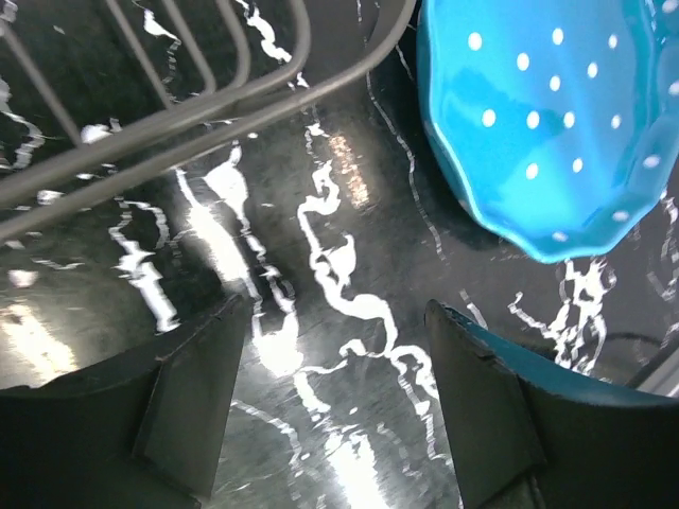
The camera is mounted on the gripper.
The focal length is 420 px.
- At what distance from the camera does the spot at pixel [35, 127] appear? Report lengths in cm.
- 14.1 cm.
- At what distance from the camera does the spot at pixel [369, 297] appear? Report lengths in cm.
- 20.5 cm.
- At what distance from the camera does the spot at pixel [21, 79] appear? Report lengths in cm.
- 13.8 cm.
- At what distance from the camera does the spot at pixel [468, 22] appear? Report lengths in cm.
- 19.5 cm.
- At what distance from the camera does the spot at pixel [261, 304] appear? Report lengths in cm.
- 18.2 cm.
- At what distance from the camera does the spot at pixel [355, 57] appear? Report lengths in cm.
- 18.5 cm.
